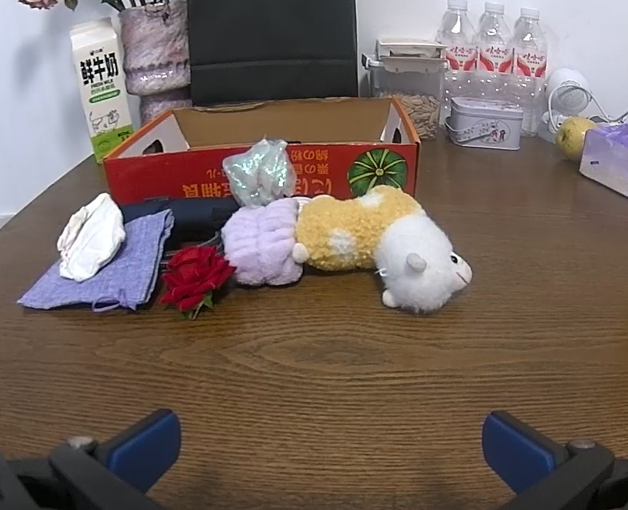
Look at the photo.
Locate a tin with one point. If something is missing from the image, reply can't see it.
[484, 129]
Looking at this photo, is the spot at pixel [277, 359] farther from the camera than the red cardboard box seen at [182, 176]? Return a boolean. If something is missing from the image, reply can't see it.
False
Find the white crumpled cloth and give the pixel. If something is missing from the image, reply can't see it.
[91, 235]
